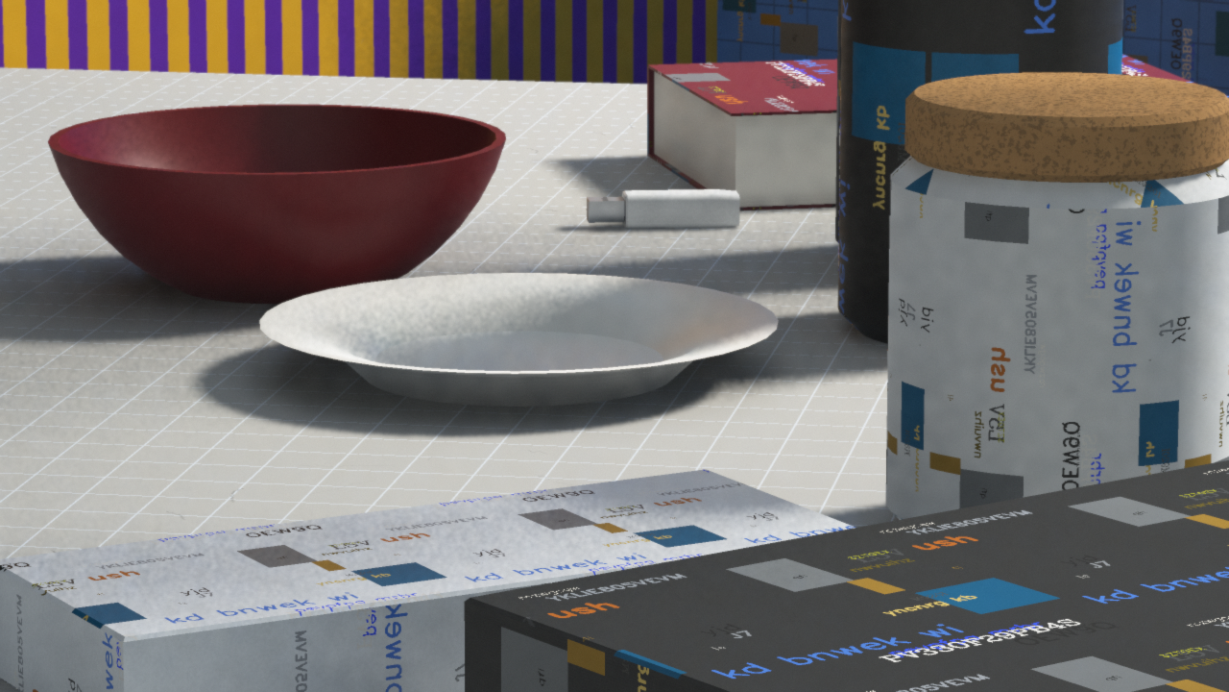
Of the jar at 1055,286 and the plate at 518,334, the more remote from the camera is the plate.
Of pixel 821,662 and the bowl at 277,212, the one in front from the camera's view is pixel 821,662.
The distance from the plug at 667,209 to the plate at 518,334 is 0.20 metres.
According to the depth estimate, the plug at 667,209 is 1.46 metres from the camera.
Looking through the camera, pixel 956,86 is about 1.05 metres away.
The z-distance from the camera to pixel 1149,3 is 4.89 metres.
